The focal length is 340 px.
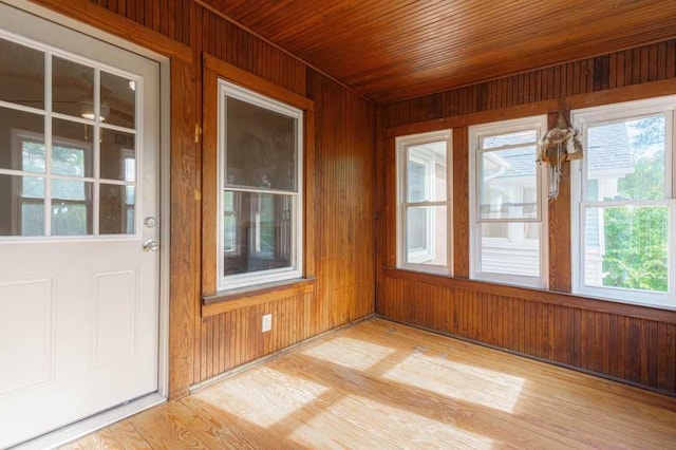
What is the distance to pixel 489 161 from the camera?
10.7 feet

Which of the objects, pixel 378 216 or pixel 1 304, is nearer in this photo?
pixel 1 304

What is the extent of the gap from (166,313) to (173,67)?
5.01ft

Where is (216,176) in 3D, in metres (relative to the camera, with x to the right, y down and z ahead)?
(-0.85, -0.33, 2.32)

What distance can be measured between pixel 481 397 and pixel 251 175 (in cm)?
228

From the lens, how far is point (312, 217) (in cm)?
307

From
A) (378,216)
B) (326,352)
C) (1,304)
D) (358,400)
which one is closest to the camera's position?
(1,304)

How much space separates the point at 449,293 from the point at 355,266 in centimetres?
101

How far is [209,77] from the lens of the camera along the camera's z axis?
2268mm

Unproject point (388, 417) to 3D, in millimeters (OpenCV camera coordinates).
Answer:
(299, 1149, 1998)

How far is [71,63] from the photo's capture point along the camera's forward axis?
176 centimetres

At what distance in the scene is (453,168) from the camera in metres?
3.39

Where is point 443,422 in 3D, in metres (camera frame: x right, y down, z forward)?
(0.61, 1.15, 1.96)

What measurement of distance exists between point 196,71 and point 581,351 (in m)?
3.57

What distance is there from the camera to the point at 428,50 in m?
2.70

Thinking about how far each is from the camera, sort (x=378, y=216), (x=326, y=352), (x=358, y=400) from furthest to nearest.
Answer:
(x=378, y=216), (x=326, y=352), (x=358, y=400)

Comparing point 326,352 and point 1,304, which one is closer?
point 1,304

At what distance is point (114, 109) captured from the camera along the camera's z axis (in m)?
1.92

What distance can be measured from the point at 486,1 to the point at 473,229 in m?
1.93

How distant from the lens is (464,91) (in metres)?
3.32

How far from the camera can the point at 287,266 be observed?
296 cm

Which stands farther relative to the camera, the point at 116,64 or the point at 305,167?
the point at 305,167

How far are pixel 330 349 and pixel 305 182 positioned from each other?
4.96 ft
